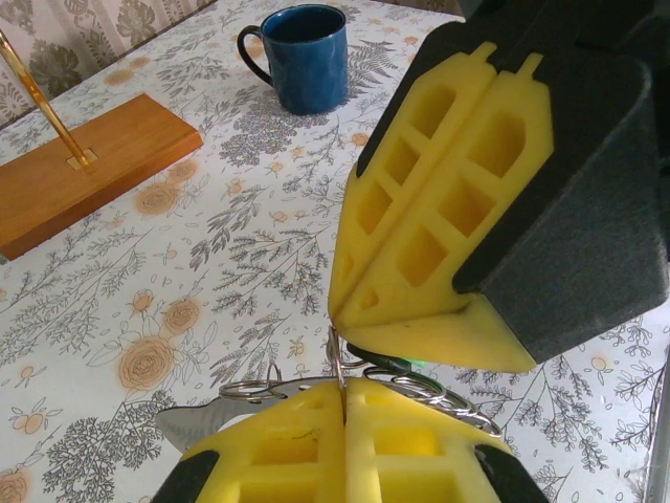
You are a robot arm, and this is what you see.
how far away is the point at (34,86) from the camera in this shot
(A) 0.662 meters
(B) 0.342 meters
(B)
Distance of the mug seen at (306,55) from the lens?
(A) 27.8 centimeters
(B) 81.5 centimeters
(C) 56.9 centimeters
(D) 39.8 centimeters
(D)
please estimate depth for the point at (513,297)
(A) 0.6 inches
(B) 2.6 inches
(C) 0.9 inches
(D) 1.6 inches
(B)
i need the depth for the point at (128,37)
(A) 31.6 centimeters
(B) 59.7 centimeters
(B)
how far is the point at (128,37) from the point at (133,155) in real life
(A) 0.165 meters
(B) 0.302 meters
(B)
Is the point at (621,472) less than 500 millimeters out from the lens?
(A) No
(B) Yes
(B)
